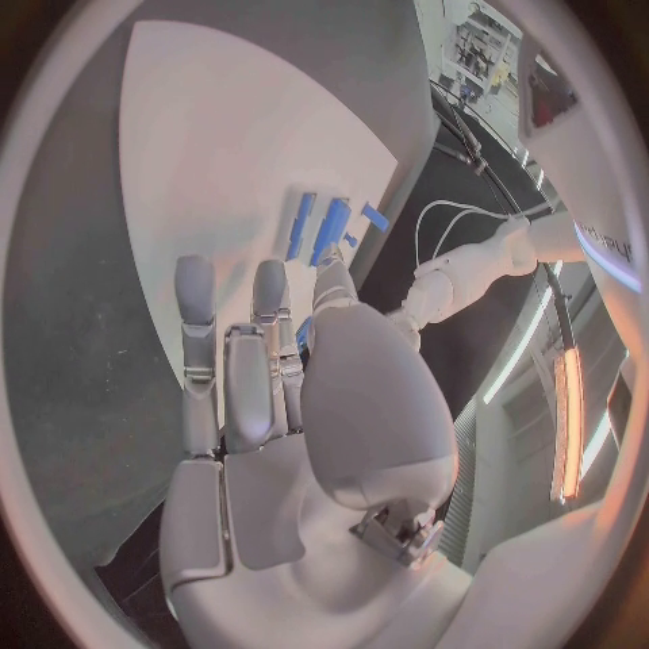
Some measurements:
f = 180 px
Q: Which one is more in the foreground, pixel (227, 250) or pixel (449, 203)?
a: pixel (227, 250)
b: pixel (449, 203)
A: a
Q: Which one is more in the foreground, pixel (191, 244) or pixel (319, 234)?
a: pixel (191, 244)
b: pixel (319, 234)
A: a
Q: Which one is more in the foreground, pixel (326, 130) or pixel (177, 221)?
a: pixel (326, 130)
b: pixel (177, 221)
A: b
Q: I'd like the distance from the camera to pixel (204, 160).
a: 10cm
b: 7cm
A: b
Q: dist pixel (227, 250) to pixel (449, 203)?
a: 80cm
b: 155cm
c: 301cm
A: a
